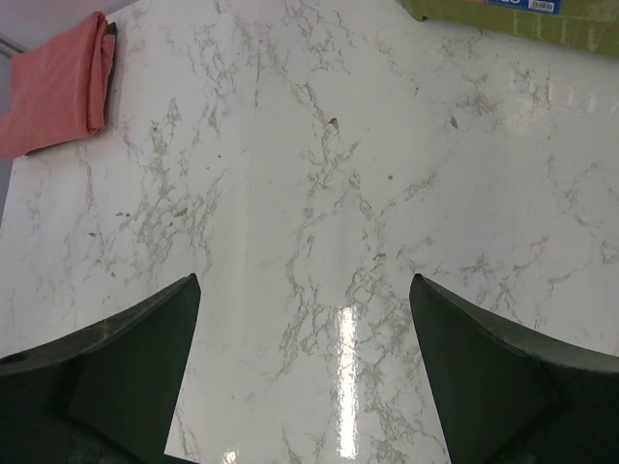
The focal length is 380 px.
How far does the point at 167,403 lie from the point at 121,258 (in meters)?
0.489

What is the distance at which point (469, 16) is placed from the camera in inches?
13.82

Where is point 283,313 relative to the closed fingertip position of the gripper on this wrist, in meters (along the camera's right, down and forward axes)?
(-0.024, 0.067, 0.264)

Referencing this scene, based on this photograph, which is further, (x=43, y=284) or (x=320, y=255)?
(x=43, y=284)

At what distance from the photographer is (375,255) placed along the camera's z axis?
379 millimetres

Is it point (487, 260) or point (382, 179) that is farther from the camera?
point (382, 179)

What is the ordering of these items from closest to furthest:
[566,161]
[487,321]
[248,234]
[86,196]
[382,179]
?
[487,321] < [566,161] < [382,179] < [248,234] < [86,196]

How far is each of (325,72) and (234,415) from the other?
1.337 feet

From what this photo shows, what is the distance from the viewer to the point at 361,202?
1.303ft

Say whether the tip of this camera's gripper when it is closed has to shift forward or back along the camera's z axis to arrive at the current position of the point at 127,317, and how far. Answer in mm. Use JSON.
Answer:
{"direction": "back", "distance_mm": 47}

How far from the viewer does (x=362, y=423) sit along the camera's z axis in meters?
0.353

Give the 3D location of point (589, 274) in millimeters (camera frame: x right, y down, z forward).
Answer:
(224, 33, 297)

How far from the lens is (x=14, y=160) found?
0.748m

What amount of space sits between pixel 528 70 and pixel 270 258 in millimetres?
319

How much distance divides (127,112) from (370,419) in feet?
1.887

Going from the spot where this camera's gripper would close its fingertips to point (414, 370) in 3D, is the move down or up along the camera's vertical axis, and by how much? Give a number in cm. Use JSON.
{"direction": "down", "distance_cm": 10.4}

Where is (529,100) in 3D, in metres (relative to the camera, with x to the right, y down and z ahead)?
(0.202, -0.121, 0.342)

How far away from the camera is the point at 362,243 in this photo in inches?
15.26

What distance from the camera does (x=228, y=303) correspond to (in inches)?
17.64

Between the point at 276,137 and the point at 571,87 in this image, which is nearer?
the point at 571,87

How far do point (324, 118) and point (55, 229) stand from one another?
508mm

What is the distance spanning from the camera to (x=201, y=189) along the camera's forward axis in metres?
0.503

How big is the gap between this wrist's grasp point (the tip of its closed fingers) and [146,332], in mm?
63

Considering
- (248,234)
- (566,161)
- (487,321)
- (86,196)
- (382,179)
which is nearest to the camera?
(487,321)

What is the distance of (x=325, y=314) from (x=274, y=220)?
0.409 ft

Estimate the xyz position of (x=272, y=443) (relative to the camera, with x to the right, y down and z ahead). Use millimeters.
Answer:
(-37, 218, 389)

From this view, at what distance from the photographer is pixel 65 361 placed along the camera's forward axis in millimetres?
72
